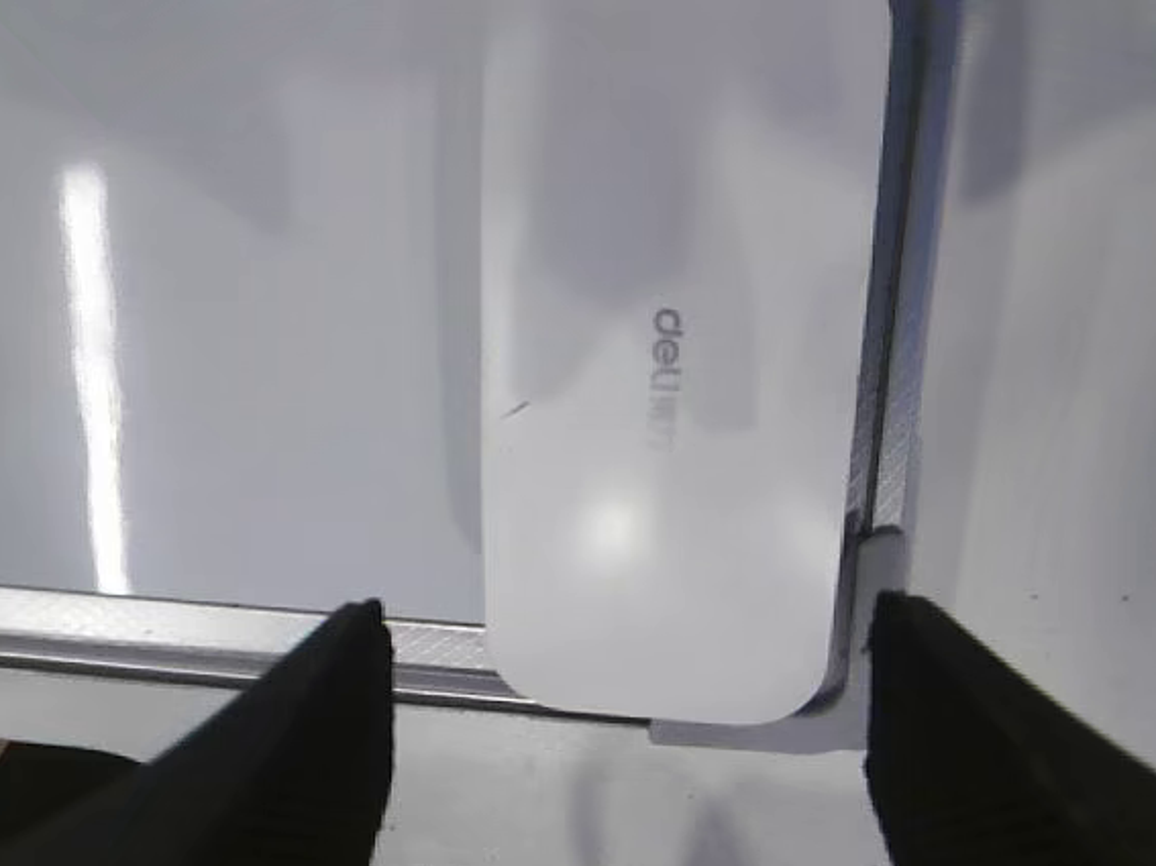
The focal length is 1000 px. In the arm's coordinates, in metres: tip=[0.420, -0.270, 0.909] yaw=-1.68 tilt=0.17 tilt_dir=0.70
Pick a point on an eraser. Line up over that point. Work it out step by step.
Eraser: at (671, 386)
Where the gripper would land: (654, 517)
Error right in the image ≈ 0.003 m
Error up in the image ≈ 0.022 m
Image right, in the arm's axes = (cos(yaw), sin(yaw)) = (cos(-1.68), sin(-1.68)) = (-0.109, -0.994)
Image up, in the arm's axes = (-sin(yaw), cos(yaw)) = (0.994, -0.109)
Move = error right × image right + error up × image up = 0.003 × (-0.109, -0.994) + 0.022 × (0.994, -0.109) = (0.022, -0.005) m
Goal = tip + move = (0.420, -0.270) + (0.022, -0.005) = (0.442, -0.275) m
Distance to move = √(0.022² + (-0.005)²) = 0.023 m
Lined up already (within 0.02 m)? 0.023 ≥ 0.02, so no
